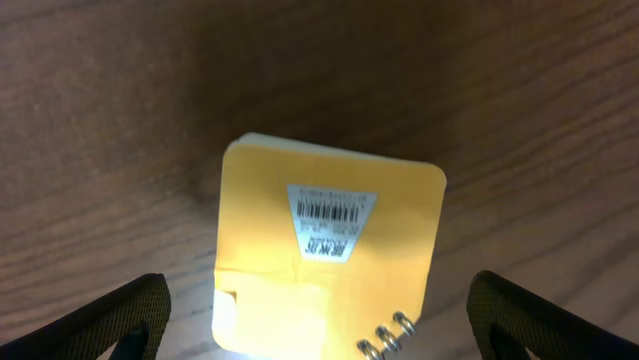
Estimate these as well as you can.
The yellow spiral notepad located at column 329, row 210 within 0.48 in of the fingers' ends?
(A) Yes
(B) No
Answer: (B) No
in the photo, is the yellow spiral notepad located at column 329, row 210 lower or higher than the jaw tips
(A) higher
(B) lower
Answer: (A) higher
